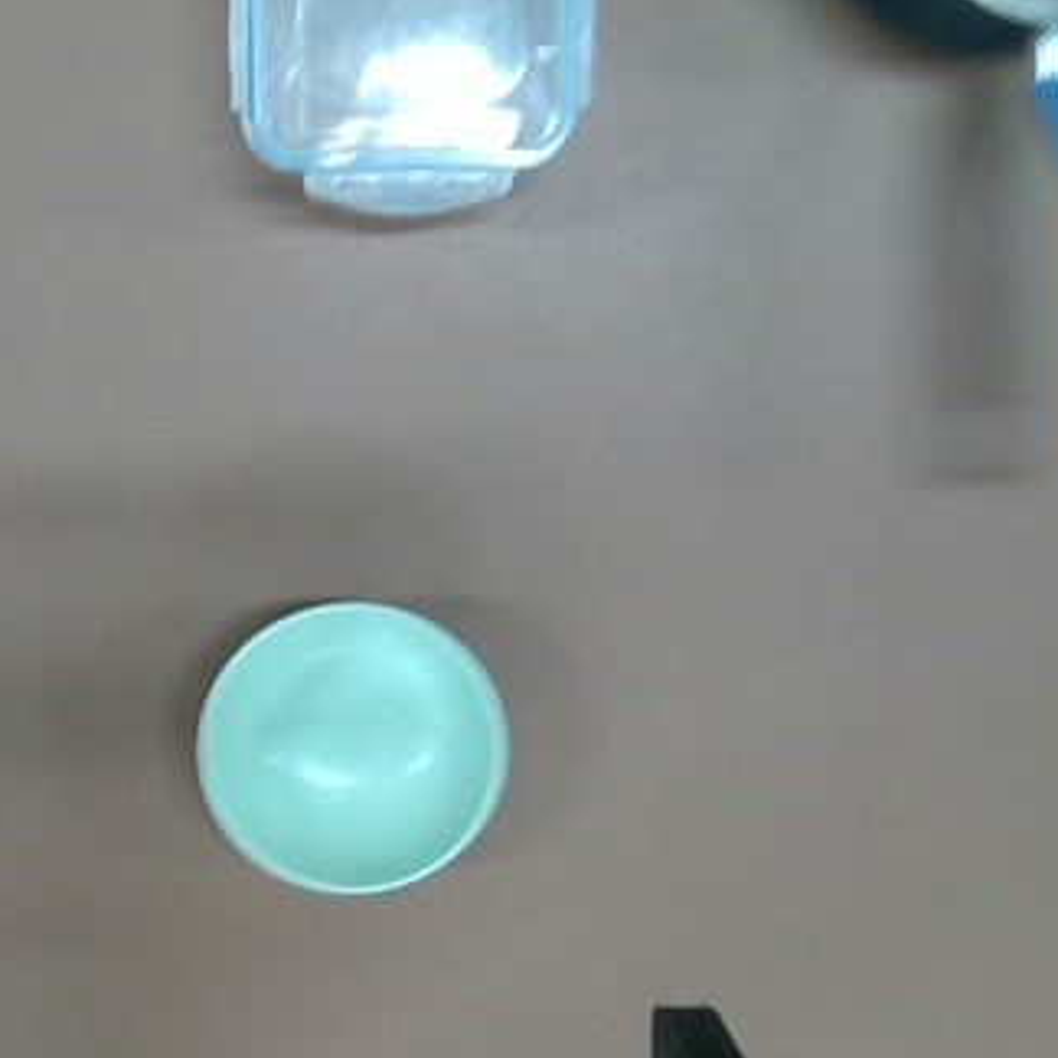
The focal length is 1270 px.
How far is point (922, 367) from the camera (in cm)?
56.7
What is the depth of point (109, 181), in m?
0.56
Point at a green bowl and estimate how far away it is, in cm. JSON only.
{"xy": [351, 733], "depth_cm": 60.6}
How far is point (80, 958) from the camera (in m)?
0.64
